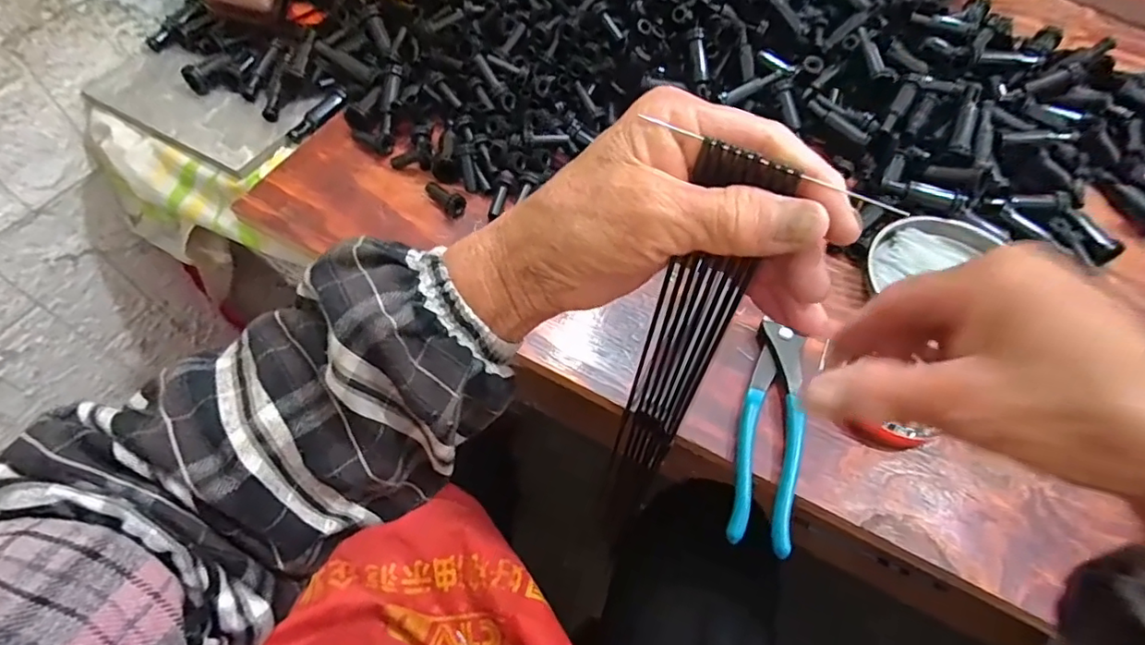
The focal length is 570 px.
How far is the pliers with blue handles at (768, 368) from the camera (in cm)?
37.5
